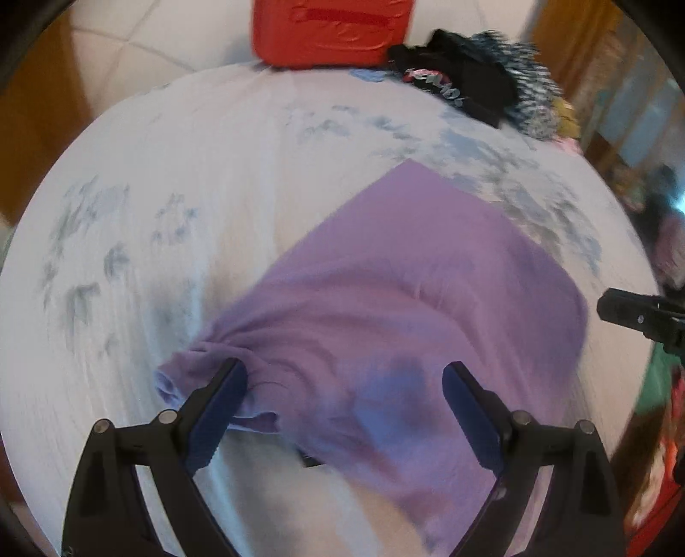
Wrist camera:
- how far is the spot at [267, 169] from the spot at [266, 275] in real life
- 11.1 cm.
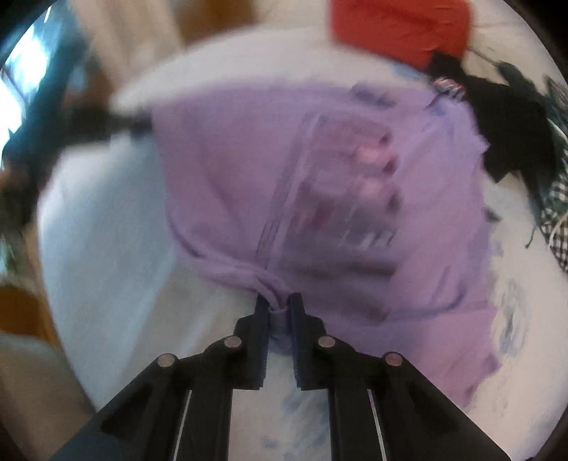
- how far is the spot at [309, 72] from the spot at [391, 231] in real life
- 29.4 cm.
